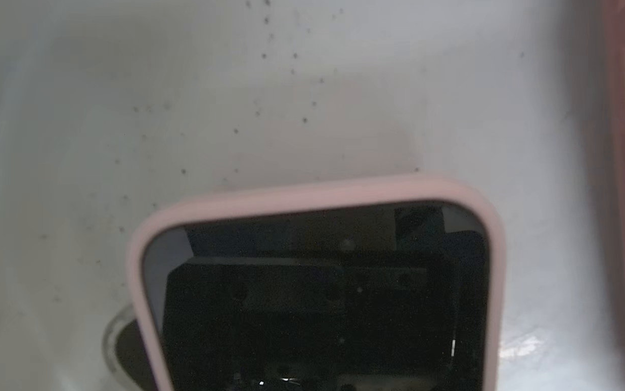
Q1. Let me know the depth of the spot at (607,97). Report lengths in cm.
A1. 7.4

Q2. Camera distance of the spot at (177,87)? Report lengths in cm.
A2. 8.0

Q3. Estimate how far the spot at (11,68) lies from the spot at (177,87) in the physical scene. Report lengths in cm.
A3. 3.6

Q4. What's the distance from my viewpoint to the spot at (136,117)? Report lengths in cm.
A4. 8.1

Q5. how far is it the spot at (527,56) to the spot at (136,117)
Report lengths in cm.
A5. 8.6

Q6. Give me the depth of the spot at (18,342). Report lengths in cm.
A6. 9.7

